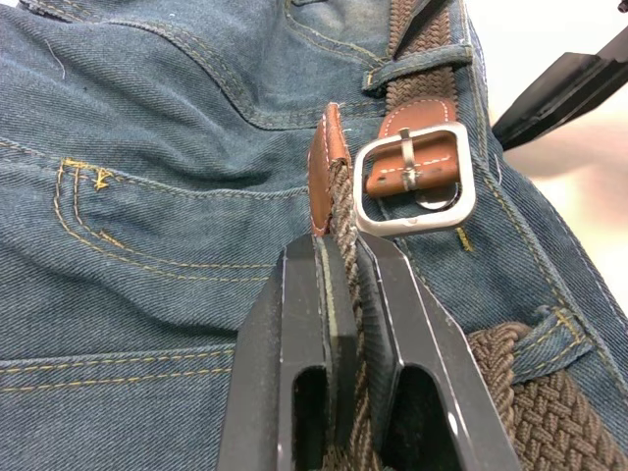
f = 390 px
Operator: What's the distance between the silver buckle near column 416, row 181 and the surface at column 355, row 336?
Robot: About 2.9in
Operator: Find the depth of the silver buckle near column 416, row 181.
Robot: About 4.9in
Operator: Which one is less deep in the scene, the surface at column 366, row 183 or the surface at column 180, row 306?
Robot: The surface at column 180, row 306
Operator: depth of the surface at column 578, row 323
Robot: About 3.8in
Operator: What's the camera's distance to the surface at column 355, row 336?
Robot: About 2.4in
Operator: does the surface at column 514, row 212 sit further than 3in away from the lens
(Y/N)
Robot: Y
